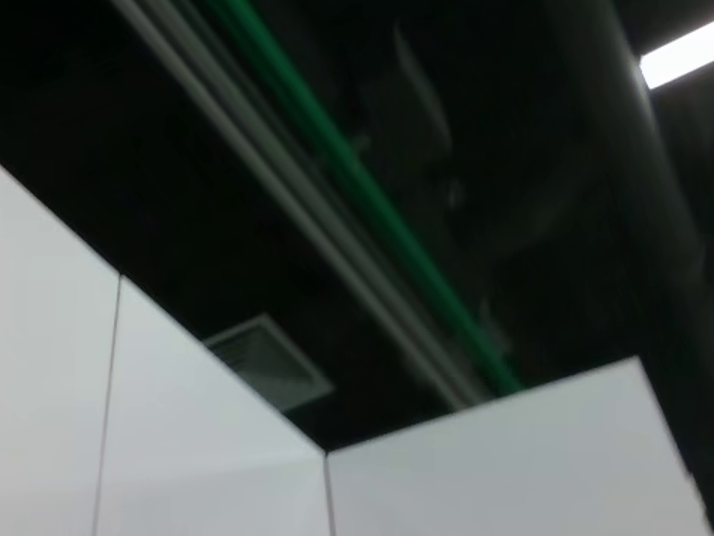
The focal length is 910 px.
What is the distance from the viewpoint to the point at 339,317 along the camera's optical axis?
10.081 feet

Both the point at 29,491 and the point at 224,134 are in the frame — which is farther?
the point at 224,134

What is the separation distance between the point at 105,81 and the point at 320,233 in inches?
31.52

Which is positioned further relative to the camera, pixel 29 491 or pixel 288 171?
pixel 288 171

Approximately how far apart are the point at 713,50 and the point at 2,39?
2084mm

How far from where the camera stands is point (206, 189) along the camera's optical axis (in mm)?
2631

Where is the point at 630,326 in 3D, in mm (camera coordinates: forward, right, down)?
(3533, 1032, 224)

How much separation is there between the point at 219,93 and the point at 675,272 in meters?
1.85

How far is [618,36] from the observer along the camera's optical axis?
9.097 feet

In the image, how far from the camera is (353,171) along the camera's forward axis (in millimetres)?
2794

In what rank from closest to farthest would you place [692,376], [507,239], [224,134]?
[224,134]
[507,239]
[692,376]

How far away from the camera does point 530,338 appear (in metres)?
3.46

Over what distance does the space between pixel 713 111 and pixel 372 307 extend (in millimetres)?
1250

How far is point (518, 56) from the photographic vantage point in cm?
274.3

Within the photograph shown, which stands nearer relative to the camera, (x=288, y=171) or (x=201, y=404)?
(x=201, y=404)

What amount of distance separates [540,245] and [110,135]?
1.51m

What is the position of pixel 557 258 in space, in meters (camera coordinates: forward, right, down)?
(3.238, 0.694, -0.030)

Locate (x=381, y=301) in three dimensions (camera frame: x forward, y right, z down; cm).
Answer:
(305.8, 8.3, 11.1)

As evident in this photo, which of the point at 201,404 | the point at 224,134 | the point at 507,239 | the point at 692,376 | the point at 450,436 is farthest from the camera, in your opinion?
the point at 692,376

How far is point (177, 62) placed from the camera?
237.7cm

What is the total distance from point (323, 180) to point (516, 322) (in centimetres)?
101.8

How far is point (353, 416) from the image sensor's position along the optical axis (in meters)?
3.42

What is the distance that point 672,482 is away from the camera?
0.97 meters
